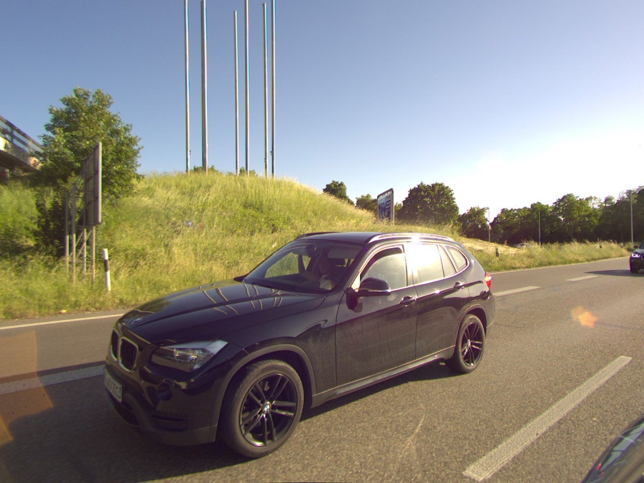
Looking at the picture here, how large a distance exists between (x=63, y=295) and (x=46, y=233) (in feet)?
13.1

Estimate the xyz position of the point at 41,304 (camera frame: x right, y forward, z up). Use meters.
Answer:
(-5.40, 7.52, -1.17)

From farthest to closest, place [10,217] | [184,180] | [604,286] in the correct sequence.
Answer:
[184,180] > [10,217] > [604,286]

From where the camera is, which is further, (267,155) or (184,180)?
(267,155)

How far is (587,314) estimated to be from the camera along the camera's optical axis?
7.79 meters

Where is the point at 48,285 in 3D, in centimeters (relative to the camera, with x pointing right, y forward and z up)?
(-548, 785, -86)

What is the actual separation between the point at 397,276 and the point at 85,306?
6656 millimetres

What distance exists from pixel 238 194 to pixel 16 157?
11.9 meters

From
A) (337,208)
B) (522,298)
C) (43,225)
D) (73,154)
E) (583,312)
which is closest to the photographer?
(583,312)

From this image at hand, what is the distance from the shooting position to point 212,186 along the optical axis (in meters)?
27.5

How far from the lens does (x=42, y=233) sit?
10.9 metres

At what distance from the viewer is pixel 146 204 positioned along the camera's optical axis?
20.1m

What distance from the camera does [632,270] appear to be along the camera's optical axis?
59.0ft

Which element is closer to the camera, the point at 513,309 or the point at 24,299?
the point at 24,299

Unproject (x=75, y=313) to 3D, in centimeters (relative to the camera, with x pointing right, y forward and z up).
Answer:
(-458, 727, -129)

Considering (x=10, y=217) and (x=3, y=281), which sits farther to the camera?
(x=10, y=217)

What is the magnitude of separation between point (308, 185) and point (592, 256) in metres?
20.5

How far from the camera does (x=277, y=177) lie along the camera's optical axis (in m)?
32.6

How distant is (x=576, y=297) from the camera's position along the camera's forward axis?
32.9 feet

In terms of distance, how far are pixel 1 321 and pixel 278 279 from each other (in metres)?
5.63

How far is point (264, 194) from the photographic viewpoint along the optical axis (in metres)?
27.6

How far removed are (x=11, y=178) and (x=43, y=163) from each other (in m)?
1.88

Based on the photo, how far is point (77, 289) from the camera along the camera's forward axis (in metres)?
7.88
